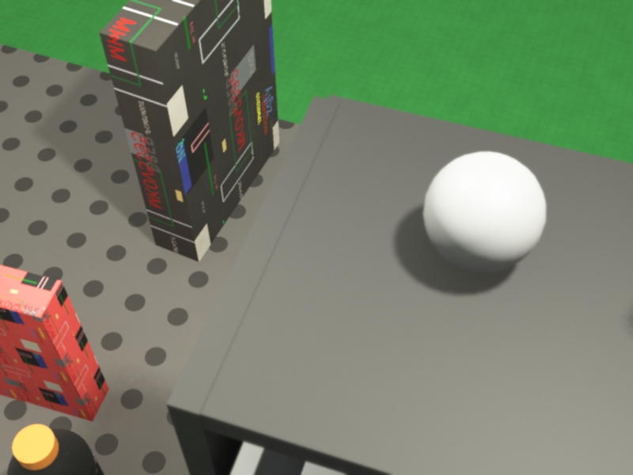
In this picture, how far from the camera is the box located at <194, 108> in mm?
The depth is 767mm.
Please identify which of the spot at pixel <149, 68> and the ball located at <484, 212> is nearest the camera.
The ball located at <484, 212>.
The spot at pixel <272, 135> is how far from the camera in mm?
The depth is 975mm.
